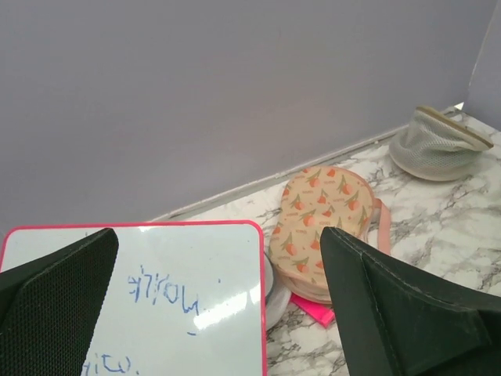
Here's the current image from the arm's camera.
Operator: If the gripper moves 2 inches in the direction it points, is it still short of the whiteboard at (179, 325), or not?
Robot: Yes.
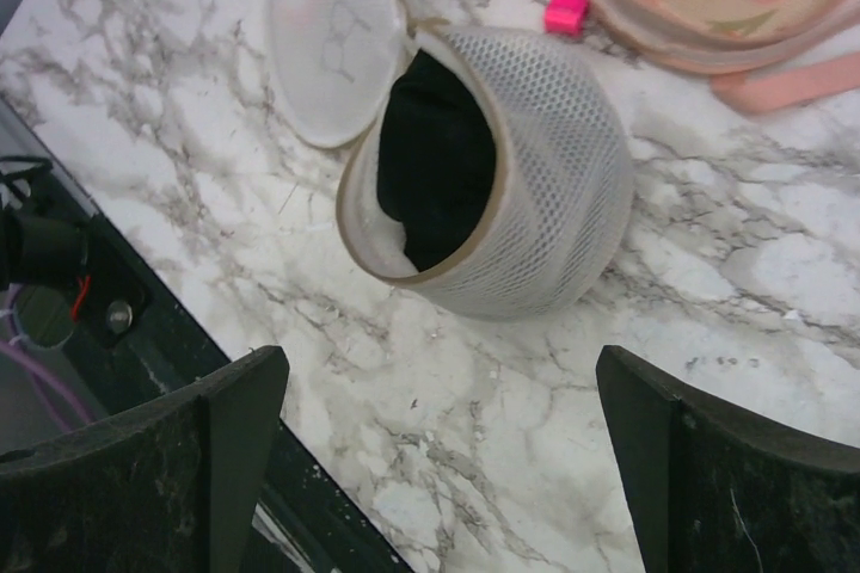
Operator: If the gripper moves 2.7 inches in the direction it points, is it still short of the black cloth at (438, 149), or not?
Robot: Yes.
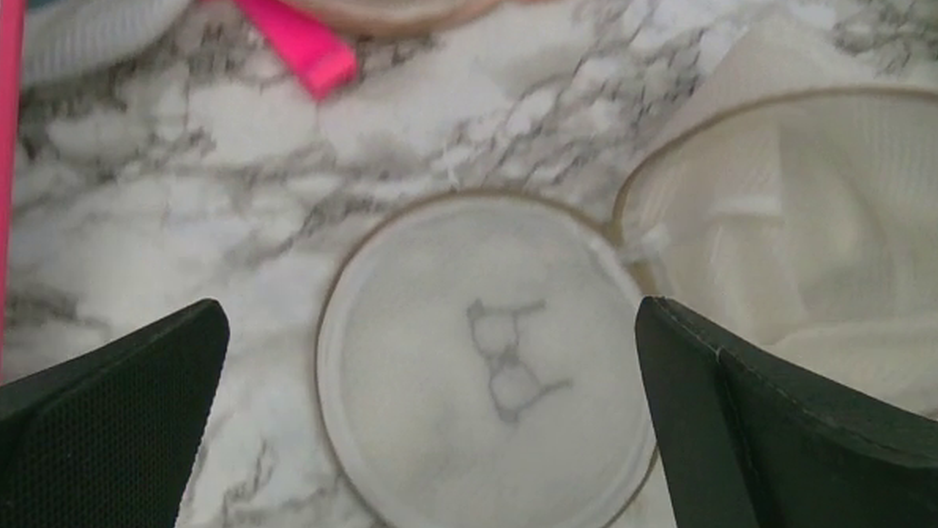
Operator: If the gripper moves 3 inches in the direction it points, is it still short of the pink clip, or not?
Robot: Yes.
